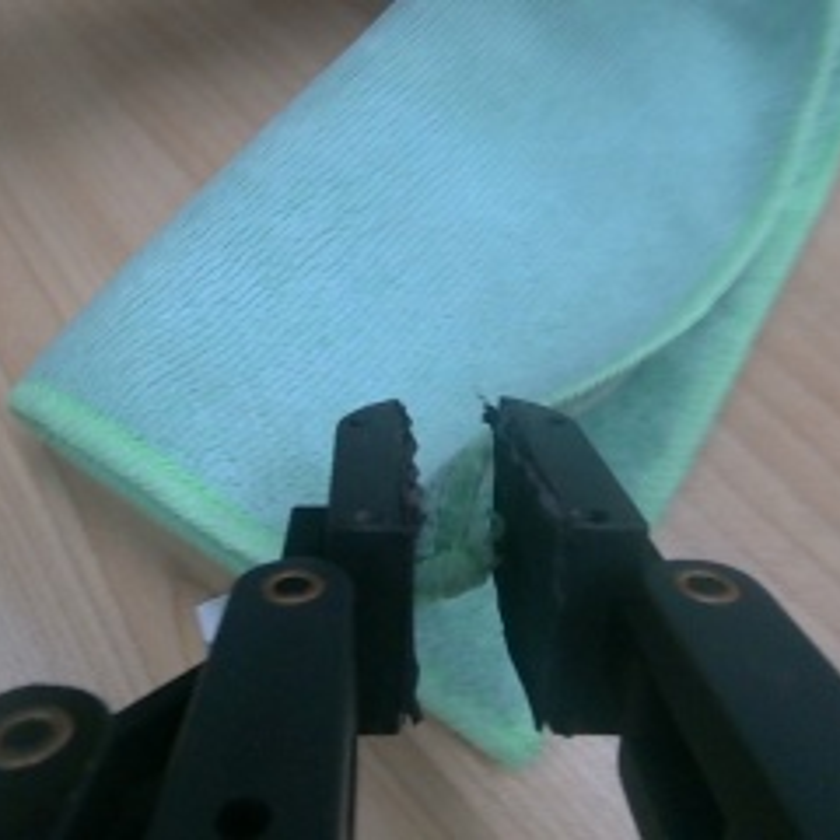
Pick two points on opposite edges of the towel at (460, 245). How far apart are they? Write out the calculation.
True span ≈ 12.8 cm
Opposite edges: (258, 136), (726, 390)
Apparent span = √((726 - 258)² + (390 - 136)²) = 532 px
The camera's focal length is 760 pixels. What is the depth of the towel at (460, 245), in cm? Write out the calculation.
Depth = focal length · true span / apparent span = 760 · 12.8 / 532 = 18.3 cm
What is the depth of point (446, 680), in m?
0.129
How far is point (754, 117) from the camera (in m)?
0.193
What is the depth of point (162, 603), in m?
0.153
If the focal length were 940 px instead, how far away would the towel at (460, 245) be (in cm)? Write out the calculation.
Depth = focal length · true span / apparent span = 940 · 12.8 / 532 = 22.6 cm
